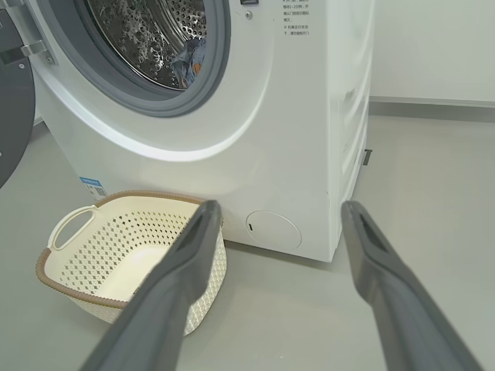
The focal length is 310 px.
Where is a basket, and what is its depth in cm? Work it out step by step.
Location: (97, 268)
Edge pixels: (69, 297), (146, 191)
Apparent size = √((146 − 69)² + (297 − 191)²) = 131 px
Physical size ≈ 24.2 cm
Distance = focal length × physical size ÷ apparent size = 310 × 24.2 ÷ 131 = 57.3 cm
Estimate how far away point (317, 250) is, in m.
0.58
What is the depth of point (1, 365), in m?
0.53
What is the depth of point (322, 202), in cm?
49.6
